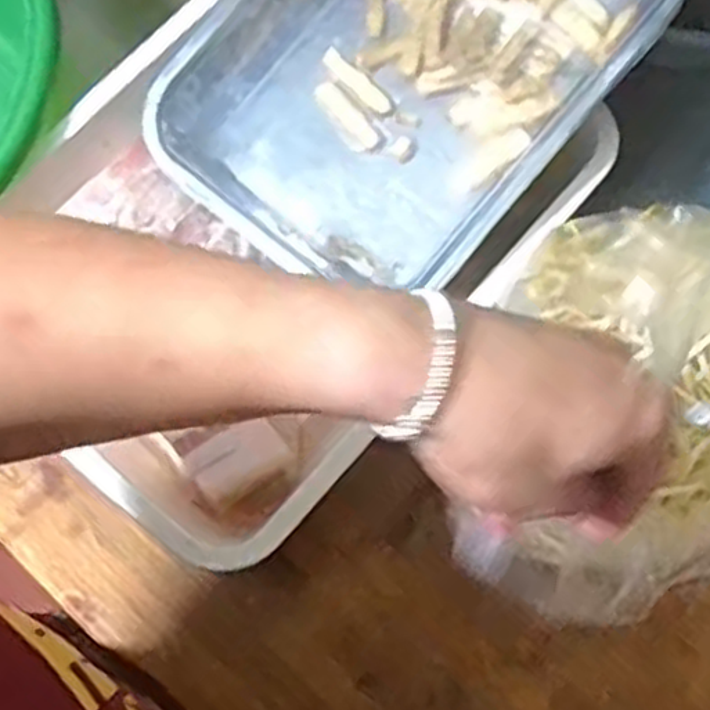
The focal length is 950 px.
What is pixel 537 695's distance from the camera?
1.521 feet

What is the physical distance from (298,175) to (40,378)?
25.9cm

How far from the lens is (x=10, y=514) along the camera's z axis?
515 mm

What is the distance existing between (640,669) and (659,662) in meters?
0.010

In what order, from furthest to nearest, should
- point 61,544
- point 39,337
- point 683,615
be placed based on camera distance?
point 61,544, point 683,615, point 39,337

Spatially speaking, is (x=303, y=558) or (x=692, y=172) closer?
(x=303, y=558)

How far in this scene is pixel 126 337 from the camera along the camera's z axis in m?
0.274

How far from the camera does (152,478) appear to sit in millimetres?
482

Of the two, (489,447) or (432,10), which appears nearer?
(489,447)

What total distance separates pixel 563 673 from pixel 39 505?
28.5 cm

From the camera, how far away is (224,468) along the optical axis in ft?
1.598

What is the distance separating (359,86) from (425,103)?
37 mm

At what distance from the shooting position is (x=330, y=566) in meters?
0.487

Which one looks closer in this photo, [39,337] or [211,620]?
[39,337]

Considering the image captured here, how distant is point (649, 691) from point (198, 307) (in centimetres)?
31.7

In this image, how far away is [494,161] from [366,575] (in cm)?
22.4

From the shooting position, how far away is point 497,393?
0.935ft

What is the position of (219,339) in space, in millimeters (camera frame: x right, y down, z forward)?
(-38, -4, 273)

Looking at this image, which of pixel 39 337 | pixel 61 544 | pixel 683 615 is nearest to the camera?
pixel 39 337

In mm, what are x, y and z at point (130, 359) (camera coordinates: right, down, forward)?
(-63, 1, 276)

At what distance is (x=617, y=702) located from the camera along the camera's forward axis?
1.501ft

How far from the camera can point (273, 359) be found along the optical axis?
0.902 feet

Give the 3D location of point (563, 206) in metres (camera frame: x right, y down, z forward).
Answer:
(0.108, -0.076, 0.487)
